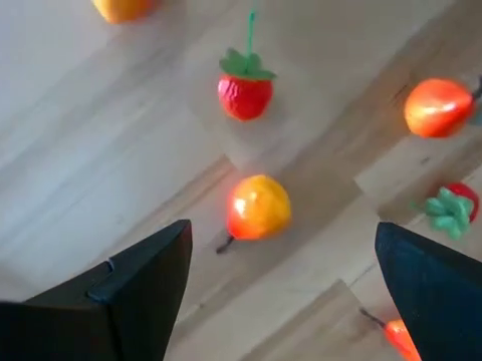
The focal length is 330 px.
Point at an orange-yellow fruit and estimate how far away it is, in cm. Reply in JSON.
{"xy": [257, 207], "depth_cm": 15.1}
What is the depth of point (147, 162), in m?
0.17
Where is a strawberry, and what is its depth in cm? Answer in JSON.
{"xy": [245, 92], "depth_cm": 15.1}
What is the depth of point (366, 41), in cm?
17.2
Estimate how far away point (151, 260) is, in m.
0.07
